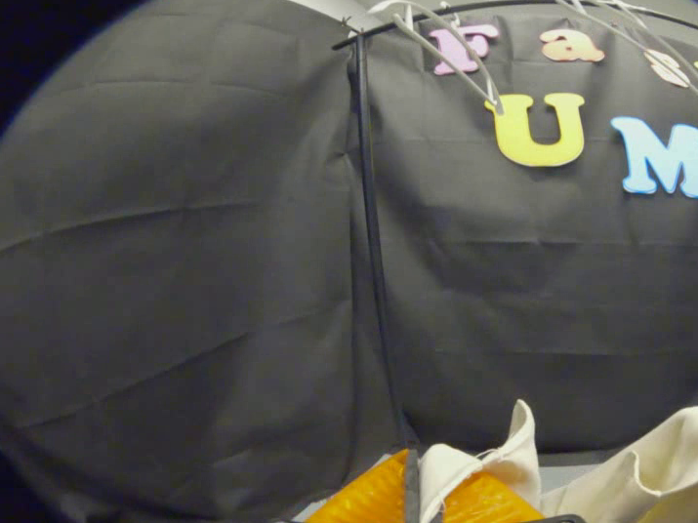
[INFO] farther item, pixel (259,107) vs pixel (593,307): Pixel (259,107)
[INFO] depth to pixel (668,373): 55.0cm
[INFO] d(pixel (550,195), pixel (204,420)): 121.7cm
[INFO] pixel (204,420) distance from viewpoint: 66.3cm
